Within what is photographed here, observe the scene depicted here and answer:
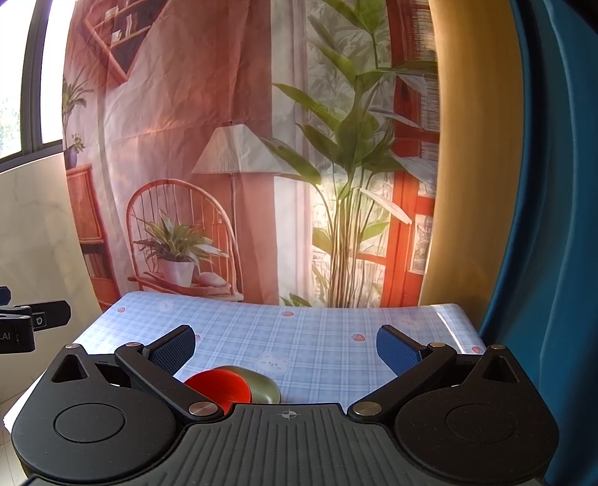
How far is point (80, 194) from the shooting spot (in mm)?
830

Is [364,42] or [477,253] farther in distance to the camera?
[477,253]

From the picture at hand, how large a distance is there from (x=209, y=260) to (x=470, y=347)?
2.372 feet

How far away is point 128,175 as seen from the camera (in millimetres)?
752

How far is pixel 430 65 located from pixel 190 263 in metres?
0.848

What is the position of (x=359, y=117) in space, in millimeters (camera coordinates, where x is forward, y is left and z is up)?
(554, -167, 321)

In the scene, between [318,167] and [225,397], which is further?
[318,167]

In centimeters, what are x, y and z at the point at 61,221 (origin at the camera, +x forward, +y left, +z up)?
(94.7, 99.8, 17.2)

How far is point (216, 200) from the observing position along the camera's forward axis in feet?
2.354

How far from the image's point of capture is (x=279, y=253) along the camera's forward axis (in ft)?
2.451

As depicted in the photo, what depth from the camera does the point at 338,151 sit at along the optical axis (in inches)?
23.62

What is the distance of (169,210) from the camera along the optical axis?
2.506ft

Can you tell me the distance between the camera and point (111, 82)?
0.633m

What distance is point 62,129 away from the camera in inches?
30.14

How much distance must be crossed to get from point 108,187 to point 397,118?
888 mm

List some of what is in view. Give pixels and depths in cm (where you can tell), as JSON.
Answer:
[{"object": "blue curtain", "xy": [553, 187]}, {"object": "olive-green dish", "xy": [264, 387], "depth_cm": 40.9}, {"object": "red bowl", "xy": [221, 387], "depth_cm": 40.3}]

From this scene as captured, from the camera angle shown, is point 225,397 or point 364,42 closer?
point 225,397

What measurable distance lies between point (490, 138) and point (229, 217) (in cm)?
73.4
